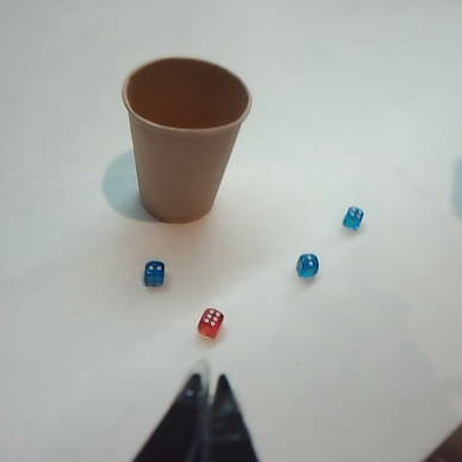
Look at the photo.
### For grasp planning: is the width of the cup less than 10 centimeters? Write 1 for yes and 0 for no.
1

### Relative to the photo, should the cup be pushed down or up so it arrives at the blue die near (x=153, y=269)?
down

### If the red die near (x=210, y=319) were slid to the cup, which way would it move in the image, down or up?
up

